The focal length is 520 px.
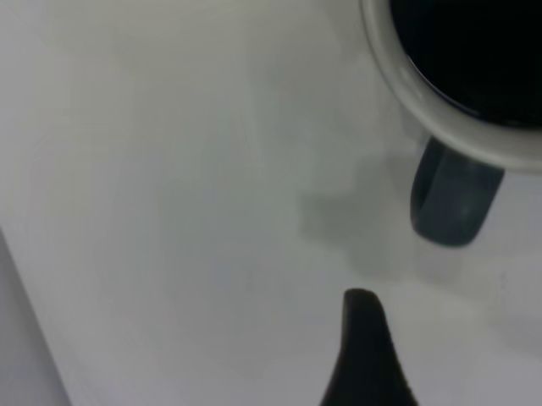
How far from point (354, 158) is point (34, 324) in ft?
0.76

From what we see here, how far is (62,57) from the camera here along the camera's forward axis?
0.25 meters

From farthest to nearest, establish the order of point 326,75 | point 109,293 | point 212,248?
point 109,293 → point 212,248 → point 326,75

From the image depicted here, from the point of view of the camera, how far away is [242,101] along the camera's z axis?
0.23m

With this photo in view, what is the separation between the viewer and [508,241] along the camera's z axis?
0.22 m

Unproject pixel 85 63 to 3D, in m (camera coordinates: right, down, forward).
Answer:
(-0.090, -0.069, 0.247)

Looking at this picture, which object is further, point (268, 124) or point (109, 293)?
point (109, 293)

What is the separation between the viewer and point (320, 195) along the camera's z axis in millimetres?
238

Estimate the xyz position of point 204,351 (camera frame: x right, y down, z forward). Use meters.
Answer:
(-0.041, 0.082, 0.297)

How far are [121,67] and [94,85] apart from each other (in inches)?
0.74

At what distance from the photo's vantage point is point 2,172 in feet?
0.95

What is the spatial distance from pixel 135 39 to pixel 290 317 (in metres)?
0.15

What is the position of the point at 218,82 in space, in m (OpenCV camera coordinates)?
(-0.026, -0.057, 0.231)

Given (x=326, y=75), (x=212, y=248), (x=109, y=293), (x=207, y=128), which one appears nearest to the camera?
(x=326, y=75)

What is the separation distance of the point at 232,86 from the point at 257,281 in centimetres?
10.0

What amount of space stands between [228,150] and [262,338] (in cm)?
10.6

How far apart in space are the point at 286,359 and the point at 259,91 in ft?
0.47

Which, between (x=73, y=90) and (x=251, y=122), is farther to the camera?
(x=73, y=90)

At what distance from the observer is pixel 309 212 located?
0.797 feet

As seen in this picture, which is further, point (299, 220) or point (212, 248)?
point (212, 248)

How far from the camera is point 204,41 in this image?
0.23 metres

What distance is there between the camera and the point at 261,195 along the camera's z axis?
247 mm

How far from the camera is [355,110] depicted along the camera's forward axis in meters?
0.22
